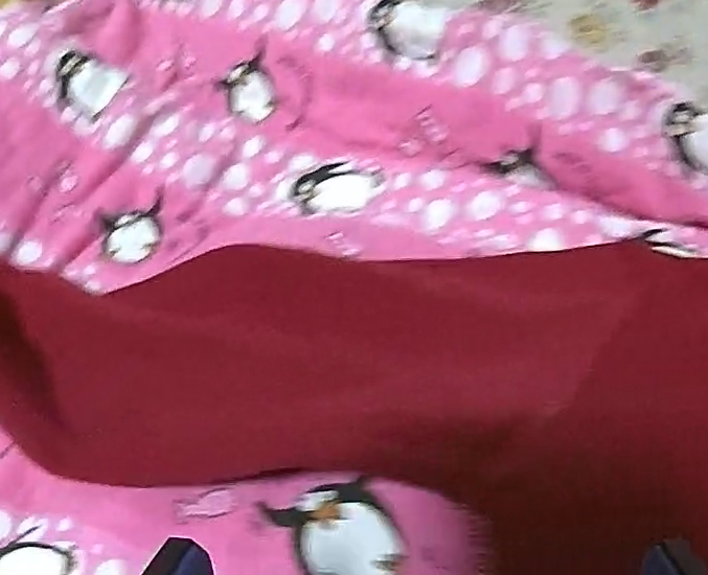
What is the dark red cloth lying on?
The pink patterned fabric.
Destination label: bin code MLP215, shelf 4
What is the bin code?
MLP215
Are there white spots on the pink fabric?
Yes, there are.
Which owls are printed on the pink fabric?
The birds printed on the pink fabric are penguins, not owls.
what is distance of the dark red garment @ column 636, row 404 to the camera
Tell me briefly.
That's 208 millimeters.
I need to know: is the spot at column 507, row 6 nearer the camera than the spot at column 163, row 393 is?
Nope.
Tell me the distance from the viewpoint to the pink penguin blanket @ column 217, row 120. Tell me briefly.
Roughly 405 millimeters.
